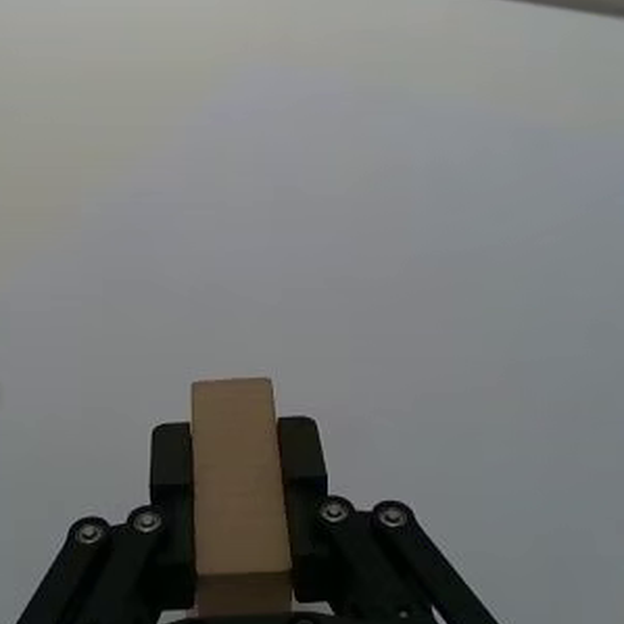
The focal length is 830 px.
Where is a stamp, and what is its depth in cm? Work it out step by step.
Position in the image: (241, 493)
Endpoints: (194, 497), (284, 494)
Apparent size = √((284 - 194)² + (497 - 494)²) = 90 px
Actual size ≈ 1.7 cm
Distance = focal length · actual size / apparent size = 830 · 1.7 / 90 = 15.7 cm
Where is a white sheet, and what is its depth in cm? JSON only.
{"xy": [382, 297], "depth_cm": 27.8}
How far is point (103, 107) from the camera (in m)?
0.38
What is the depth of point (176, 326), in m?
0.27
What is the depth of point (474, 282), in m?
0.28
